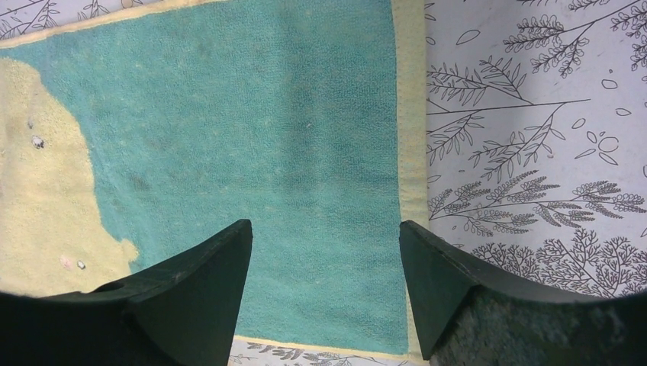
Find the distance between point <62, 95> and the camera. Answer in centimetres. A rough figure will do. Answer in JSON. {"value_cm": 24}
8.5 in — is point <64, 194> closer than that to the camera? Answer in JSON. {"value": false}
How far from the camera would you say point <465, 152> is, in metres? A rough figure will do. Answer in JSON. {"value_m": 0.18}
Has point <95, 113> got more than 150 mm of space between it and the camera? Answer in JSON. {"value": true}
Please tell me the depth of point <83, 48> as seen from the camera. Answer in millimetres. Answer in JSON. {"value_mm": 227}
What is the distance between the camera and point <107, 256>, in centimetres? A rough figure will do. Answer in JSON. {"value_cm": 29}
